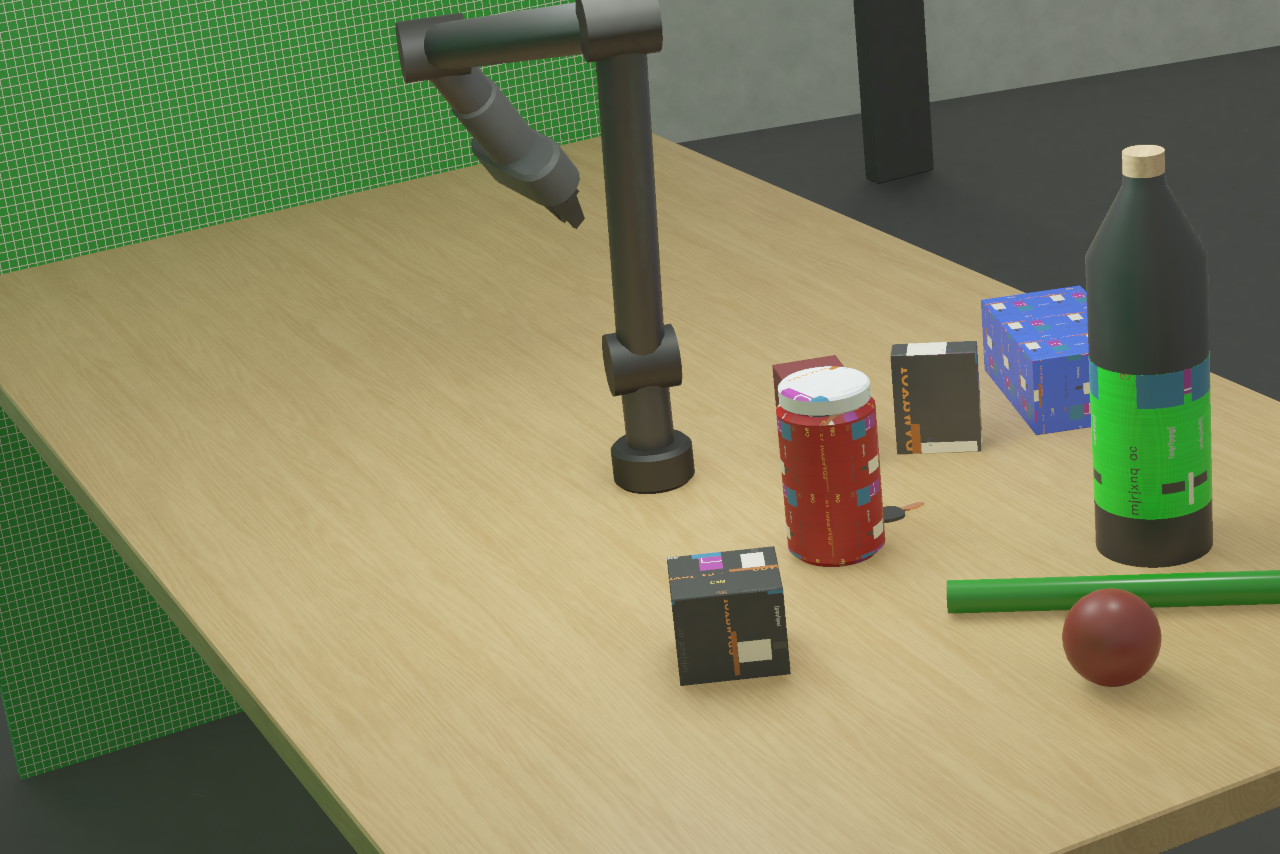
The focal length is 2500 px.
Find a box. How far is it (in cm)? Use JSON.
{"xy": [728, 616], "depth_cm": 175.4}
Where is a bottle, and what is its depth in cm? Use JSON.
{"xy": [1149, 374], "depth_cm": 181.4}
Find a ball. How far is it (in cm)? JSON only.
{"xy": [1111, 637], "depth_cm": 167.1}
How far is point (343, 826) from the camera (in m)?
1.678
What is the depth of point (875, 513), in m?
1.922
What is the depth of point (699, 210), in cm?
283.1
